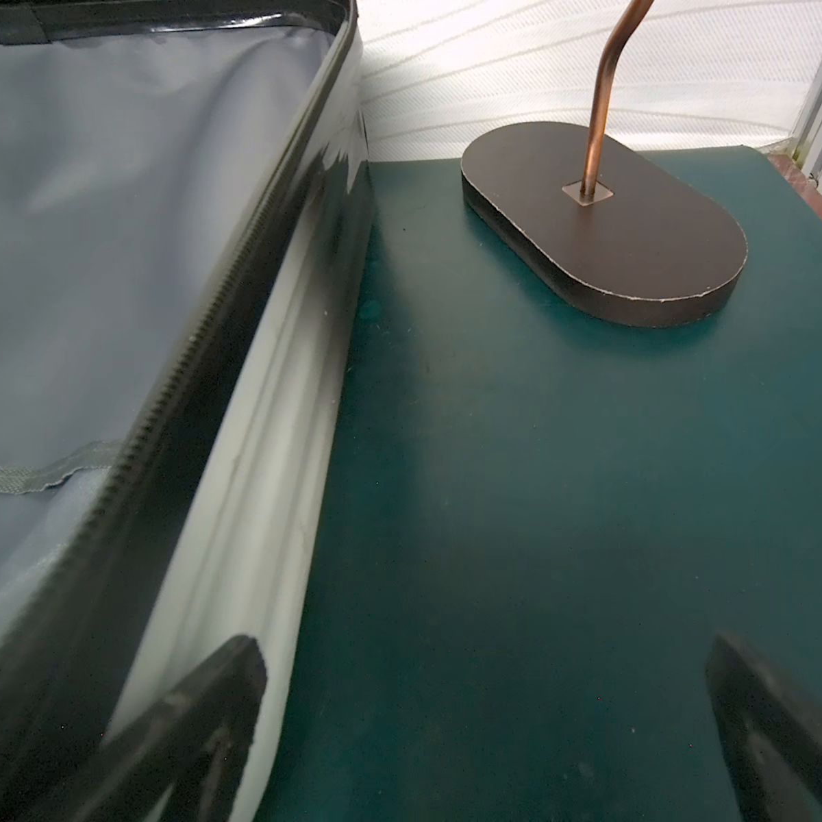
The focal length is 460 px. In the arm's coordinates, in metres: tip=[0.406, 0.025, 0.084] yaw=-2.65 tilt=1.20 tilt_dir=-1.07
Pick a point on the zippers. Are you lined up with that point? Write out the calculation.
Zippers: at (141, 434)
Spot straight below the gripper: (485, 739)
Offset right in the image ≈ -0.061 m
Offset up in the image ≈ 0.025 m
Image right, in the arm's axes = (cos(yaw), sin(yaw)) = (cos(-2.65), sin(-2.65)) = (-0.882, -0.472)
Image up, in the arm's axes = (-sin(yaw), cos(yaw)) = (0.472, -0.882)
Move = offset right × image right + offset up × image up = -0.061 × (-0.882, -0.472) + 0.025 × (0.472, -0.882) = (0.066, 0.007) m
Goal = tip + move = (0.406, 0.025) + (0.066, 0.007) = (0.472, 0.032) m
Distance to move = √(0.066² + 0.007²) = 0.066 m
Lined up (within 0.02 m)? 0.066 ≥ 0.02, so no
